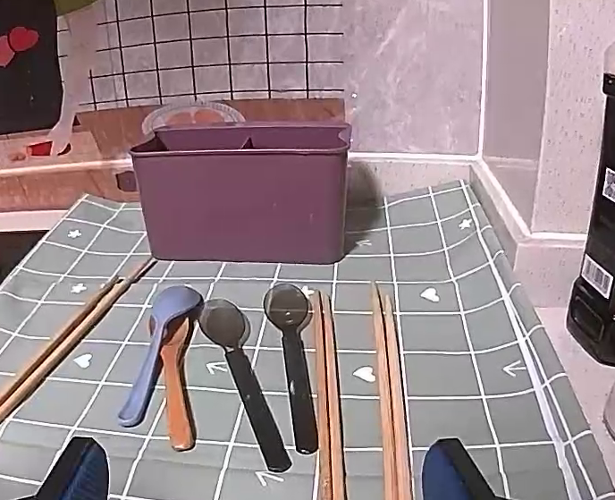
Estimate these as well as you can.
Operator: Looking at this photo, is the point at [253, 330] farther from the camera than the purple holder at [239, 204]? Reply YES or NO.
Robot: NO
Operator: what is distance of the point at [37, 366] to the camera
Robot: 351 mm
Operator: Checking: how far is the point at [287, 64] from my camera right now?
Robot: 553 mm
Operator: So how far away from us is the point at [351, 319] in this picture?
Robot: 402 mm
